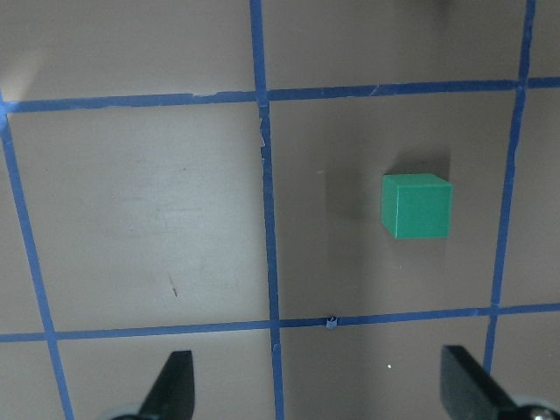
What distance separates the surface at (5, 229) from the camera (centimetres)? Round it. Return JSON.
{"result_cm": 40}
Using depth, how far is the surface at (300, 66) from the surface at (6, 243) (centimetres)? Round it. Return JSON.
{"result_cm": 34}
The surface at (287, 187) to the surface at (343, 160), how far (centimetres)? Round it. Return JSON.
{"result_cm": 6}
